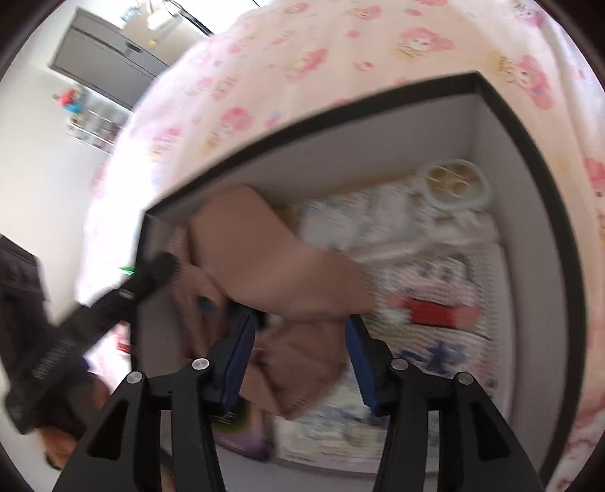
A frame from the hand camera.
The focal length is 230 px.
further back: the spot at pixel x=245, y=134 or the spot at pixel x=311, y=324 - The spot at pixel x=245, y=134.
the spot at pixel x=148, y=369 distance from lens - 15.5 cm.
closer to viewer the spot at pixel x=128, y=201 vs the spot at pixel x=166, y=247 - The spot at pixel x=166, y=247.
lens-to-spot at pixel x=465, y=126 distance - 11.5 cm.
